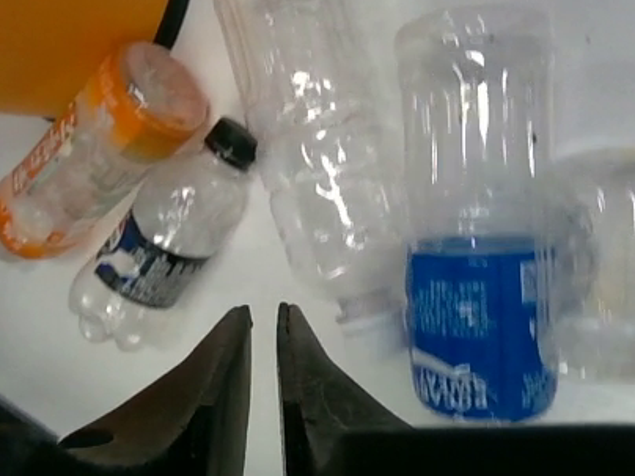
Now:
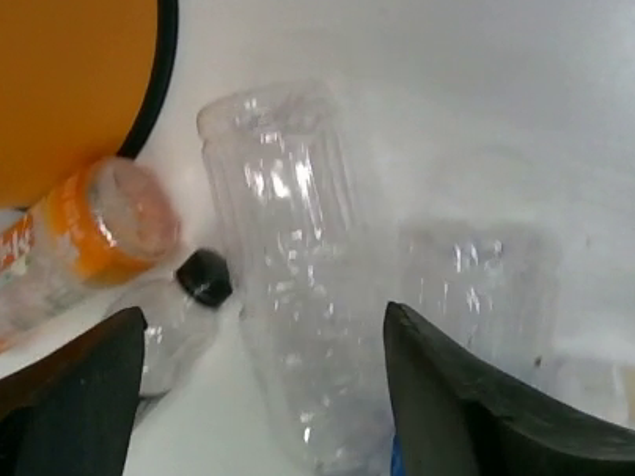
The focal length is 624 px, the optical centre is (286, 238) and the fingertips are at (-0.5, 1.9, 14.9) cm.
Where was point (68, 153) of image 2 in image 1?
[104, 40]
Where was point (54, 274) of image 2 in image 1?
[95, 150]
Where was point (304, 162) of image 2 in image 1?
[312, 13]
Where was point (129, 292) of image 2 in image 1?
[167, 169]
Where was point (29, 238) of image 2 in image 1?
[73, 120]
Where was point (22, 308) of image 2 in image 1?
[72, 192]
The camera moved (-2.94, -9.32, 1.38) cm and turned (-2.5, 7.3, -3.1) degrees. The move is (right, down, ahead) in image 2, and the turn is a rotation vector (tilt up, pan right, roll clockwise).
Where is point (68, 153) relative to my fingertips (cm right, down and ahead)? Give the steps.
Match in image 1: (104, 40)
Lens distortion: small
With the camera's turn undone = (104, 40) rotated by (2.5, -7.3, 3.1) degrees = (23, -13)
Disparity in y = -13 - 153 = -166 px
Pixels from centre = -13 - 238 = -251 px
Depth = (focal length * move down - pixels from centre * move ahead) / disparity = (624 * (-9.32) - (-251) * 1.38) / (-166) = (-5815.68 - (-346.38)) / (-166) = -5469.3 / (-166) = 32.9 cm
Right of the camera = (x - centre x) * depth / focal length = (68 - 286) * 32.9 / 624 = -11.5 cm
Down from the camera = (y - centre y) * depth / focal length = (153 - 238) * 32.9 / 624 = -4.5 cm
Offset = (right, down, depth) - fingertips = (-11.5, -4.5, 32.9) - (-0.5, 1.9, 14.9) = (-11.0, -6.4, 18.0) cm
Would closing now pinch that exact spot? no
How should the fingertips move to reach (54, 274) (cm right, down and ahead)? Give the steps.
Match in image 1: (95, 150)
Lens distortion: small
With the camera's turn undone = (95, 150) rotated by (2.5, -7.3, 3.1) degrees = (8, 104)
Disparity in y = 104 - 274 = -170 px
Pixels from centre = 104 - 238 = -134 px
Depth = (focal length * move down - pixels from centre * move ahead) / disparity = (624 * (-9.32) - (-134) * 1.38) / (-170) = (-5815.68 - (-184.92)) / (-170) = -5630.76 / (-170) = 33.1 cm
Right of the camera = (x - centre x) * depth / focal length = (54 - 286) * 33.1 / 624 = -12.3 cm
Down from the camera = (y - centre y) * depth / focal length = (274 - 238) * 33.1 / 624 = 1.9 cm
Offset = (right, down, depth) - fingertips = (-12.3, 1.9, 33.1) - (-0.5, 1.9, 14.9) = (-11.8, 0.0, 18.2) cm
Would closing now pinch that exact spot? no
